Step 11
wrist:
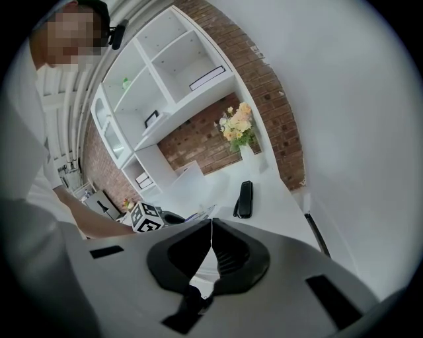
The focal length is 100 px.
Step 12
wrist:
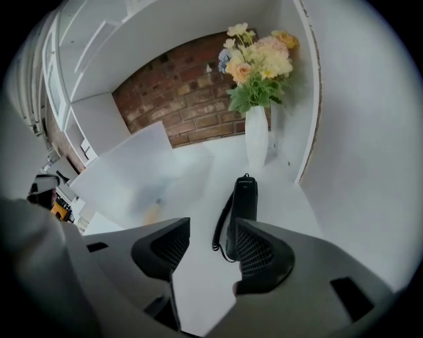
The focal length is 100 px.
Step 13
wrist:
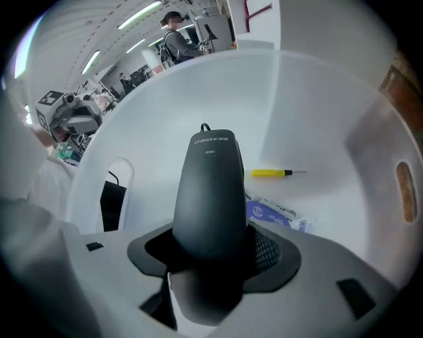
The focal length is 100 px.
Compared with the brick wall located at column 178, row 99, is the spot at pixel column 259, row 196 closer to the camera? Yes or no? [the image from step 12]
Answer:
Yes
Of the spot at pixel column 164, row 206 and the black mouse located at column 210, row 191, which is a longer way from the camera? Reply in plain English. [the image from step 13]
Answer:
the spot at pixel column 164, row 206
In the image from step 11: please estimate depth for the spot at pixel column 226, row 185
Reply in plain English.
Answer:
Around 0.647 metres.
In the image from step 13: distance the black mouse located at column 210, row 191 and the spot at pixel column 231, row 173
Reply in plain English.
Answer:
~0.025 metres
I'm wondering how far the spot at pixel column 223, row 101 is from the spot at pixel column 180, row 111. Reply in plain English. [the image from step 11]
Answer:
Looks like 0.335 metres.
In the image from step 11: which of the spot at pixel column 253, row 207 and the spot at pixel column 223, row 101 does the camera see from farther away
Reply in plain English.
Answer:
It's the spot at pixel column 223, row 101.
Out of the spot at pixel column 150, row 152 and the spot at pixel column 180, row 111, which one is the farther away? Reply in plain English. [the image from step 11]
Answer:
It's the spot at pixel column 150, row 152.
